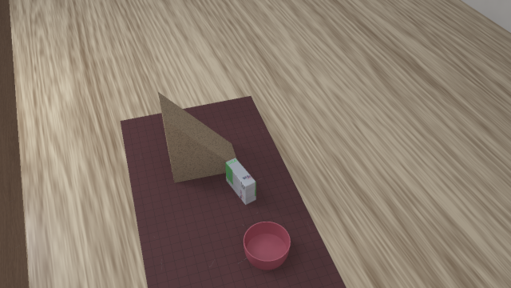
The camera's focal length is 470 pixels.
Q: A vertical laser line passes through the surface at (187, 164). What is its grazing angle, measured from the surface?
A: 0°.
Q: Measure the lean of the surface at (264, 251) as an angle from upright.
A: 90°.
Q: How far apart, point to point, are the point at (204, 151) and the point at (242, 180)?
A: 3.2 inches.
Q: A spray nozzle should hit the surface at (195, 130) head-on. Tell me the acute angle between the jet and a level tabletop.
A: 39°.
